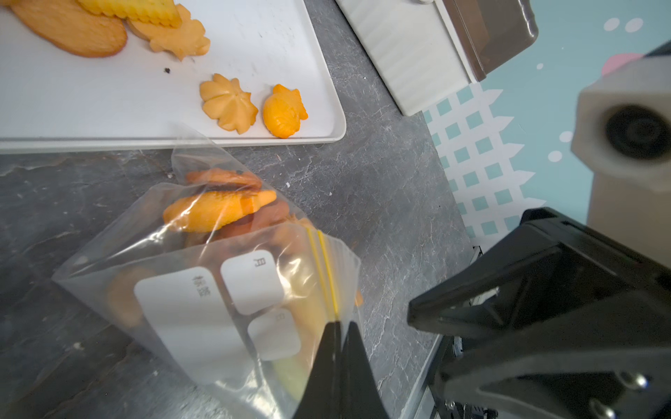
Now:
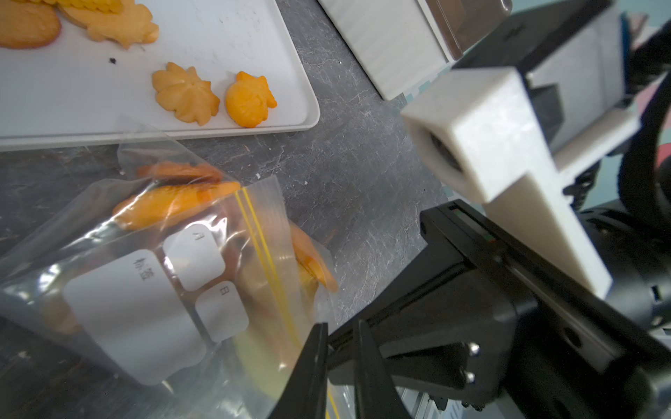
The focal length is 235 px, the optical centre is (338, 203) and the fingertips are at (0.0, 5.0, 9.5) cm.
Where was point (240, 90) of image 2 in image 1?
[277, 102]
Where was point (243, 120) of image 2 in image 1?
[278, 131]
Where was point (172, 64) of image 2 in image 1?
[218, 76]
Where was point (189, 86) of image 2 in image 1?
[233, 96]
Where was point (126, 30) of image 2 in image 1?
[182, 43]
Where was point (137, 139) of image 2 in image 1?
[188, 145]
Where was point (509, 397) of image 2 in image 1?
out of view
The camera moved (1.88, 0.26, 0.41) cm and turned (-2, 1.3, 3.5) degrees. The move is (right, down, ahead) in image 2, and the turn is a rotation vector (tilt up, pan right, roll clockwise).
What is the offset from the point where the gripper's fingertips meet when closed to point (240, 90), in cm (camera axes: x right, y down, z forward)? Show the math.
Match in image 1: (277, 102)
Lens distortion: small
With the camera's turn undone = (277, 102) rotated by (2, -1.3, -3.5) degrees = (264, 96)
Disparity in x = 264 - 240 = 24 px
Pixels from centre = 264 - 338 = -74 px
Depth = (focal length · move right - pixels from centre · move ahead) / disparity = (235 · 1.88 - (-74) · 0.41) / 24 = (441.8 - (-30.34)) / 24 = 472.14 / 24 = 19.7 cm
Right of the camera ≈ -8.3 cm
Down from the camera ≈ -8.9 cm
From the fingertips = (right, down, depth) - fingertips = (-8.3, -8.9, 19.7) - (0.0, 5.0, 9.5) = (-8.3, -13.9, 10.2) cm
Between the fingers? no
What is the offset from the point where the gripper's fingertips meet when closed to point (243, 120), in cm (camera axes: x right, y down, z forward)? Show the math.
Match in image 1: (278, 131)
Lens distortion: small
With the camera's turn undone = (278, 131) rotated by (2, -1.3, -3.5) degrees = (267, 125)
Disparity in x = 267 - 243 = 24 px
Pixels from centre = 267 - 338 = -71 px
Depth = (focal length · move right - pixels from centre · move ahead) / disparity = (235 · 1.88 - (-71) · 0.41) / 24 = (441.8 - (-29.11)) / 24 = 470.91 / 24 = 19.6 cm
Right of the camera ≈ -7.9 cm
Down from the camera ≈ -6.5 cm
From the fingertips = (right, down, depth) - fingertips = (-7.9, -6.5, 19.6) - (0.0, 5.0, 9.5) = (-7.9, -11.5, 10.1) cm
Between the fingers? no
